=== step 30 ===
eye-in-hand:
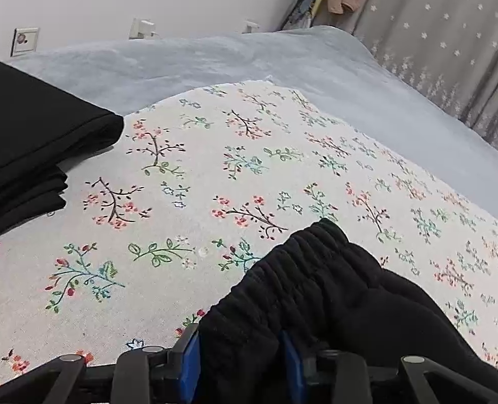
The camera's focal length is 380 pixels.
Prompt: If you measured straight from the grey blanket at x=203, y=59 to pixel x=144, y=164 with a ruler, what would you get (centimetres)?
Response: 30.7

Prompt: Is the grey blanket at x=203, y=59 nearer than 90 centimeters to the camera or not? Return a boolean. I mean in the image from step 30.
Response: true

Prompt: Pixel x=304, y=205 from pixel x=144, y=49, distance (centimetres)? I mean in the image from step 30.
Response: 32.2

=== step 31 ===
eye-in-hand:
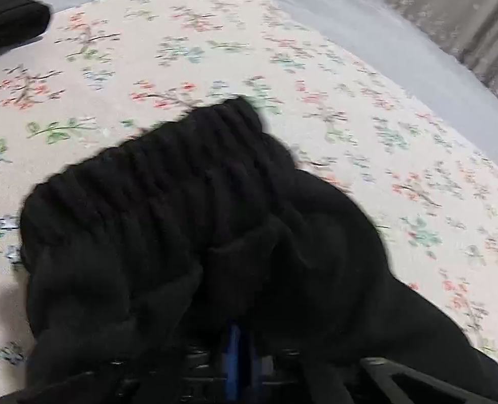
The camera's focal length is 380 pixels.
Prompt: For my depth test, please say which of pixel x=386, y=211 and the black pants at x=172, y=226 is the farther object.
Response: pixel x=386, y=211

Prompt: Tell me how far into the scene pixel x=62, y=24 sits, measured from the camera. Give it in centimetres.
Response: 26.5

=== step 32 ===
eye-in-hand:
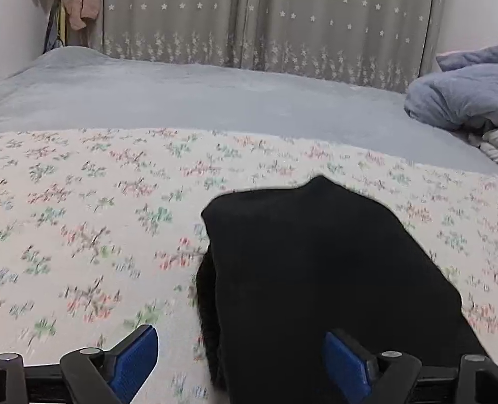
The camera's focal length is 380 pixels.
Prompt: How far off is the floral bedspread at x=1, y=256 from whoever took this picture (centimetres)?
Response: 31.6

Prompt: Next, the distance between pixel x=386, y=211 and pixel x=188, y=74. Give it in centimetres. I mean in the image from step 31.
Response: 18.0

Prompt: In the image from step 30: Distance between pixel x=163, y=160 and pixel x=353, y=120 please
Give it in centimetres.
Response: 38.0

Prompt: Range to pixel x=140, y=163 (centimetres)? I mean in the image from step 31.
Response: 11.2

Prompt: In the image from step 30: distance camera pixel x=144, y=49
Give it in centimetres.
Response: 47.3

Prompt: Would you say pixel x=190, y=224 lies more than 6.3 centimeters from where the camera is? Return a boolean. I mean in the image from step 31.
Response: true

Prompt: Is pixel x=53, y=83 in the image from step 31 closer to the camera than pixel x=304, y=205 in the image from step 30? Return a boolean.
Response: true

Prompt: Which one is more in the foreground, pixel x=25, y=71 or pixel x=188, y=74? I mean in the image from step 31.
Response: pixel x=25, y=71

